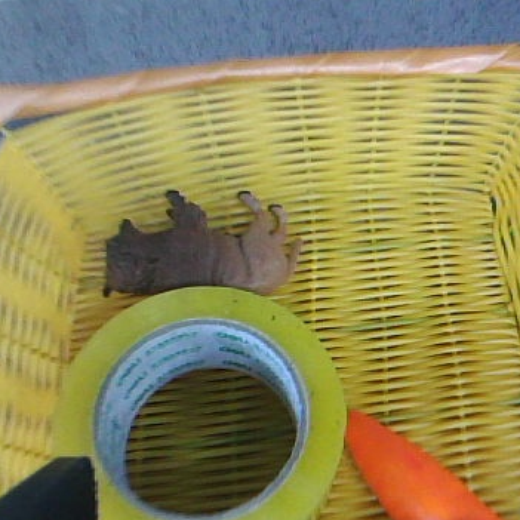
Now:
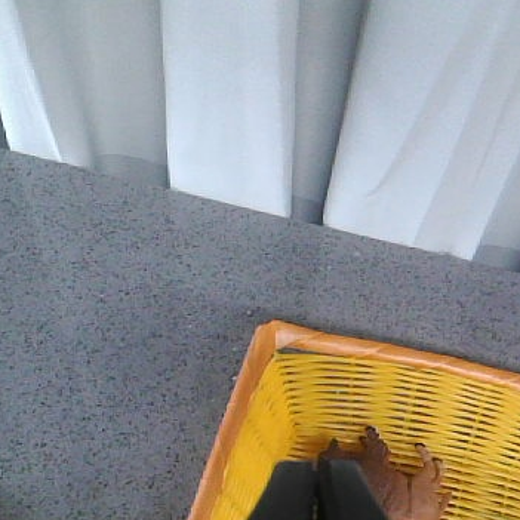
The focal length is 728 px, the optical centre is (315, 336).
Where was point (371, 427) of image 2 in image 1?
[172, 191]
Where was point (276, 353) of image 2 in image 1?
[4, 130]
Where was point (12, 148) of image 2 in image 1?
out of view
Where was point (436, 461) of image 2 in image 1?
[273, 208]
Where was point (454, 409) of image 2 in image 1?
[271, 133]
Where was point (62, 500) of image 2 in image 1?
out of view
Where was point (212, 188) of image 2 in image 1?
out of view
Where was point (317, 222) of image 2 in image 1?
out of view
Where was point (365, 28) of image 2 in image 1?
out of view
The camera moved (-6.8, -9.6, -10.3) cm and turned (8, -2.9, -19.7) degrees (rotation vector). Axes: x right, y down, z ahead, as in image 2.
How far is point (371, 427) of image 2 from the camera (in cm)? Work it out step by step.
Same point in image 1: (172, 191)
Lens distortion: small
Corrected for the turn = (172, 191) rotated by (-8, 2.9, 19.7) degrees = (250, 261)
Disparity in y = 261 - 427 = -166 px
Pixels from centre = 261 - 336 = -75 px
Depth = (focal length * move down - pixels from centre * move ahead) / disparity = (728 * (-9.6) - (-75) * (-10.3)) / (-166) = (-6988.8 - 772.5) / (-166) = -7761.3 / (-166) = 46.8 cm
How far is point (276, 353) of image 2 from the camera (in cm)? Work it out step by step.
Same point in image 1: (4, 130)
Lens distortion: small
Corrected for the turn = (4, 130) rotated by (-8, 2.9, 19.7) degrees = (122, 156)
Disparity in y = 156 - 353 = -197 px
Pixels from centre = 156 - 336 = -180 px
Depth = (focal length * move down - pixels from centre * move ahead) / disparity = (728 * (-9.6) - (-180) * (-10.3)) / (-197) = (-6988.8 - 1854) / (-197) = -8842.8 / (-197) = 44.9 cm
